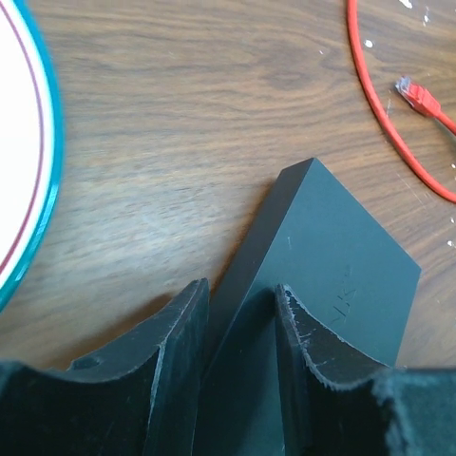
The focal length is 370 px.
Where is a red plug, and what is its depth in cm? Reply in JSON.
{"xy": [418, 95], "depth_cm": 27.5}
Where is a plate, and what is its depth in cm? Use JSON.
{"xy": [8, 137], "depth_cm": 12.0}
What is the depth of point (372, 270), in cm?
19.1
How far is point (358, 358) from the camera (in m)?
0.08
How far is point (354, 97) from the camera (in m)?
0.25
